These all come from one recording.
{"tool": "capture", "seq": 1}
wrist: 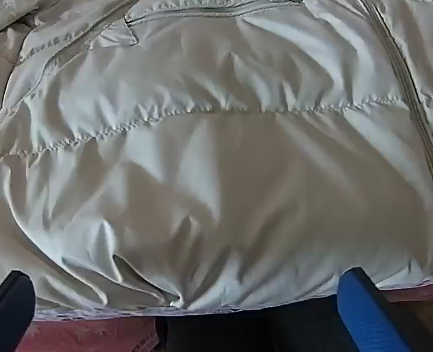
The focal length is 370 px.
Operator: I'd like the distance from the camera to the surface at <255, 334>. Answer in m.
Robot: 0.407 m.
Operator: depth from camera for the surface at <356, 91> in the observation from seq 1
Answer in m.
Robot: 0.188 m.
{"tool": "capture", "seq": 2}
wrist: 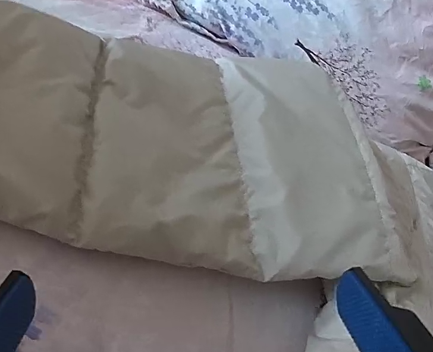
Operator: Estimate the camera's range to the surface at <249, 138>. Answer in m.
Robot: 0.234 m.
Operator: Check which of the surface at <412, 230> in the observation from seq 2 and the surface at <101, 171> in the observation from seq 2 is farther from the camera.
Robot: The surface at <412, 230> in the observation from seq 2.
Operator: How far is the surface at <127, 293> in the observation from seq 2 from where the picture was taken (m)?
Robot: 0.164 m.
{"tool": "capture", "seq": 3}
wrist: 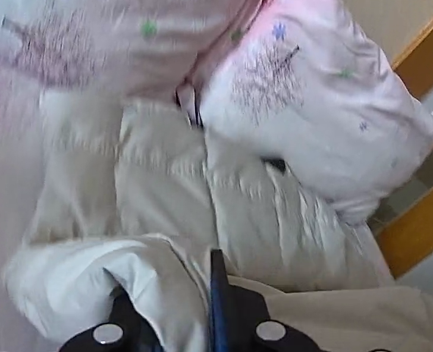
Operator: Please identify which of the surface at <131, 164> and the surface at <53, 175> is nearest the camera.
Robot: The surface at <53, 175>.
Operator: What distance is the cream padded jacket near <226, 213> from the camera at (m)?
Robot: 0.344 m.
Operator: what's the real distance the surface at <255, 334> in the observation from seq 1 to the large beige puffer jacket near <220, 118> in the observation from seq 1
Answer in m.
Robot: 0.323 m.
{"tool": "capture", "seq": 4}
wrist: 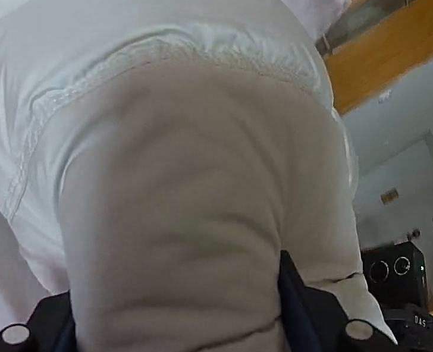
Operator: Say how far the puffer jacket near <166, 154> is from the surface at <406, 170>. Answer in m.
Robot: 4.682 m.
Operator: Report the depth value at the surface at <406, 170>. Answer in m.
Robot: 4.124 m.
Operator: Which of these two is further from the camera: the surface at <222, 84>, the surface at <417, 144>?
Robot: The surface at <417, 144>.
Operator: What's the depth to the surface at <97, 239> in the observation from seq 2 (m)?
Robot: 0.157 m.
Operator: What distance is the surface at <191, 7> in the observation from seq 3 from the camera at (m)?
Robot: 0.451 m.
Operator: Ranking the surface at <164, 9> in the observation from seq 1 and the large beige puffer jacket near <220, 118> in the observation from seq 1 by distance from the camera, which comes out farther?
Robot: The surface at <164, 9> in the observation from seq 1.
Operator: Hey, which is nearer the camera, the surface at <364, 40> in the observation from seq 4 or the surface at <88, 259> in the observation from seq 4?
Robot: The surface at <88, 259> in the observation from seq 4.
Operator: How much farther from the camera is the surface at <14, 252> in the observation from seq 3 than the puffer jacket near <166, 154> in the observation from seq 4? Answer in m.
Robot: 0.154 m.
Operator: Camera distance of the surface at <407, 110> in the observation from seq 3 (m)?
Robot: 0.621 m.
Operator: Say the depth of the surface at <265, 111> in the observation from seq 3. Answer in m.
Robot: 0.569 m.
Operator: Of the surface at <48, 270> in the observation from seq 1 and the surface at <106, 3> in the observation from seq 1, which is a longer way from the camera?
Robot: The surface at <106, 3> in the observation from seq 1.
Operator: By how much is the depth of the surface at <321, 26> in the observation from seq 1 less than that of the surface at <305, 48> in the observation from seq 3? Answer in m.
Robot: 0.336 m.
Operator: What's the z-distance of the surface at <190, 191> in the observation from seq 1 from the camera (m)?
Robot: 0.150 m.
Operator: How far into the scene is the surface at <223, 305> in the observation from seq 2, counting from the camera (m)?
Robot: 0.189 m.
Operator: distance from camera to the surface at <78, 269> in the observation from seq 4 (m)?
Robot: 0.089 m.
